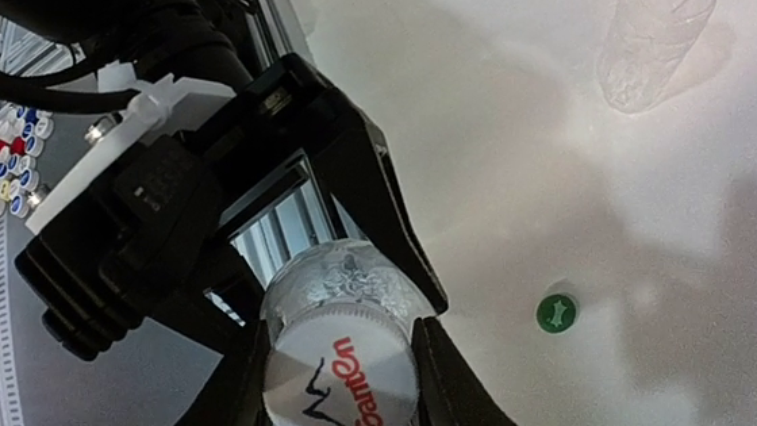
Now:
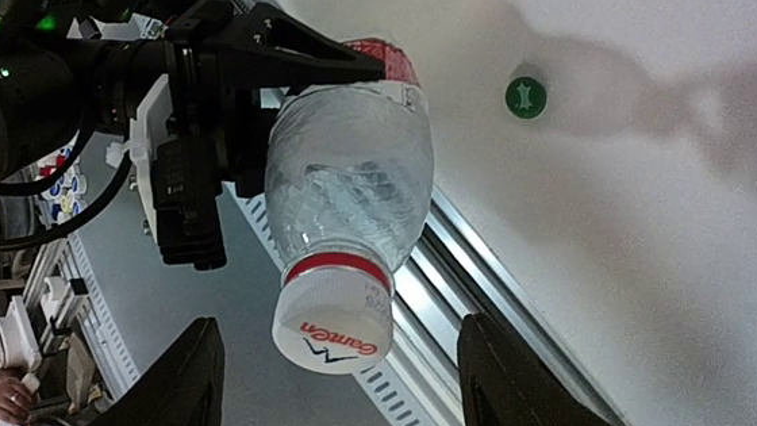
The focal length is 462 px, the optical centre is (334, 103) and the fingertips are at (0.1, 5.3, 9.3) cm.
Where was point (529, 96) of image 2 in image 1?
[562, 315]
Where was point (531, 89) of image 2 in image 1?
[566, 310]
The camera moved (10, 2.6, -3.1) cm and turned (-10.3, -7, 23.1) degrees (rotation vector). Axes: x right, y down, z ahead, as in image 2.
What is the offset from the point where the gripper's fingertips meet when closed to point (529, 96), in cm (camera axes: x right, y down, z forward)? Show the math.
Same point in image 1: (562, 315)
Lens distortion: too large to triangulate
Depth by eye ≈ 30.7 cm
Right of the camera ≈ 13.8 cm
Down from the camera ≈ -0.5 cm
Offset = (right, down, depth) - fingertips = (13.8, -0.5, 30.7) - (0.1, 5.3, 9.3) = (13.7, -5.8, 21.4) cm
Would the fingertips close on that exact spot? no
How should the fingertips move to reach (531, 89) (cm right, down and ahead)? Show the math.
Same point in image 1: (566, 310)
Lens distortion: too large to triangulate
Depth by eye ≈ 30.8 cm
Right of the camera ≈ 14.0 cm
Down from the camera ≈ -1.0 cm
Offset = (right, down, depth) - fingertips = (14.0, -1.0, 30.8) - (0.1, 5.3, 9.3) = (13.9, -6.3, 21.5) cm
Would the fingertips close on that exact spot? no
